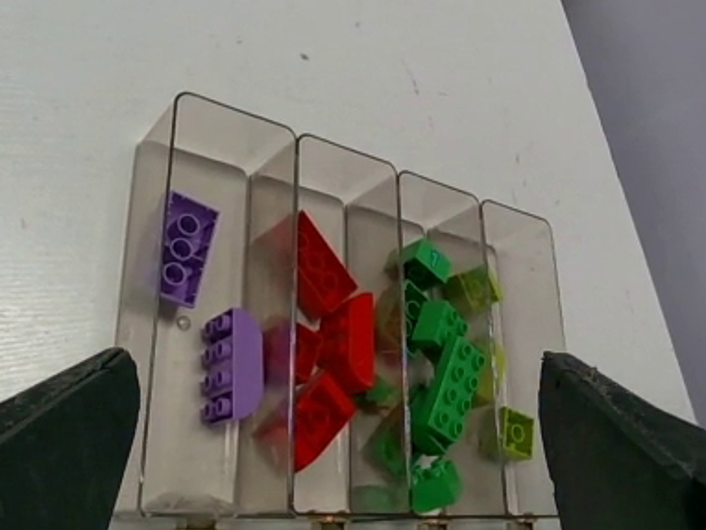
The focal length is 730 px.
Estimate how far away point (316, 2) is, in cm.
57.3
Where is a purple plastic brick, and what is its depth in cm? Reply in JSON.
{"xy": [233, 357], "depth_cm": 40.4}
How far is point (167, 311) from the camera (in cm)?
42.2
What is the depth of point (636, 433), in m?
0.098
